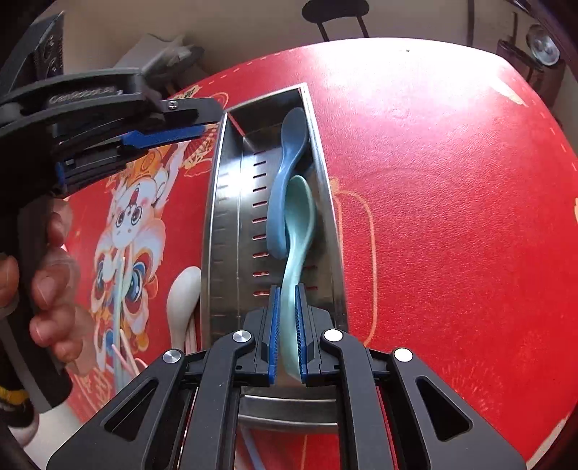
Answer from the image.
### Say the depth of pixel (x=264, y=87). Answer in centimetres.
Somewhere near 27.3cm.

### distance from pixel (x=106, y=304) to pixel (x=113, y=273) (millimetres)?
50mm or so.

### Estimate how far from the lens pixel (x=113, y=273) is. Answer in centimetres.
It's roughly 25.7cm from the lens.

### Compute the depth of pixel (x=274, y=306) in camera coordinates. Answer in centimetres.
Maybe 10.0cm.

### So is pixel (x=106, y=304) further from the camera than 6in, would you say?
yes

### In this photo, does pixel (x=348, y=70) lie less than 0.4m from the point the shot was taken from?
yes

